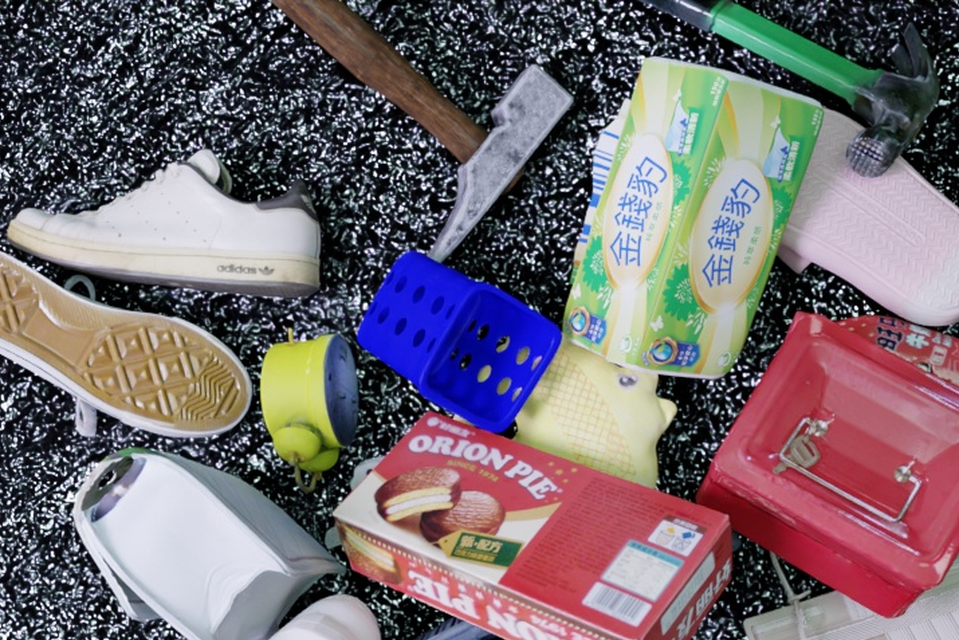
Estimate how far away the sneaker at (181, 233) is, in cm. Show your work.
Edges: (8, 223), (320, 259)
True size across the line of sight ≈ 23.5 cm
Size in pixels = sqrt((320 - 8)^2 + (259 - 223)^2) = 314 px
Focal length ≈ 1230 px
Depth = focal length * true size / size in pixels = 1230 * 23.5 / 314 = 92.1 cm
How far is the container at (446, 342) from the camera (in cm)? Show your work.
Edges: (375, 293), (534, 388)
True size across the line of sight ≈ 12.9 cm
Size in pixels = sqrt((534 - 375)^2 + (388 - 293)^2) = 185 px
Depth = focal length * true size / size in pixels = 1230 * 12.9 / 185 = 85.8 cm
